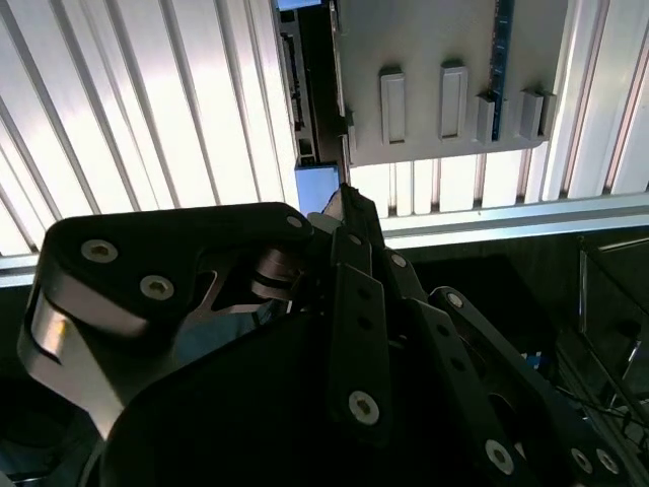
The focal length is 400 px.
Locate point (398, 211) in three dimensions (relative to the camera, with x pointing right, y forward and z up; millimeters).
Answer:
(70, 377, 28)

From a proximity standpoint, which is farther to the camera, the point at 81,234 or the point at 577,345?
the point at 577,345

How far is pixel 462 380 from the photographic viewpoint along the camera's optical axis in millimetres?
80

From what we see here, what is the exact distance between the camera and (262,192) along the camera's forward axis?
0.368 meters

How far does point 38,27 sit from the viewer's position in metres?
0.296

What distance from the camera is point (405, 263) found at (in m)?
0.123

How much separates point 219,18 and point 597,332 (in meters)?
1.654

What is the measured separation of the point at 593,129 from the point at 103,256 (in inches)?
15.25

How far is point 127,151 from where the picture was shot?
347 millimetres

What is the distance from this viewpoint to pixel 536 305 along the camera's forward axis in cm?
111.0

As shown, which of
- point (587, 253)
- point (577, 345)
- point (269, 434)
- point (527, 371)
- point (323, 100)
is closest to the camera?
point (269, 434)

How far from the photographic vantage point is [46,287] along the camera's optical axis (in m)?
0.074

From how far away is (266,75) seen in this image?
31.5 centimetres

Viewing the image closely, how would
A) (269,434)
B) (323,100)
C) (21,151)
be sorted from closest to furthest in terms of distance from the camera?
(269,434) → (323,100) → (21,151)

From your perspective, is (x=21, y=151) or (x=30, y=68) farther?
(x=21, y=151)

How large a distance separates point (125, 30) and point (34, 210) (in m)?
0.195

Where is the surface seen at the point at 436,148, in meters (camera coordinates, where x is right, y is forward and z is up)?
(0.095, 0.336, 0.078)

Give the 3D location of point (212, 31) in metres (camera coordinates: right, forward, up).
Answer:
(-0.083, 0.298, 0.157)

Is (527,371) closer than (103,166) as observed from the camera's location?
Yes

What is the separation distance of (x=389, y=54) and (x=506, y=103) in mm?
94

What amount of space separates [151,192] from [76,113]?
0.282 ft

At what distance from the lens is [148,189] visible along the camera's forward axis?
366 millimetres

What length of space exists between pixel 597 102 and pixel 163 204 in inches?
15.16
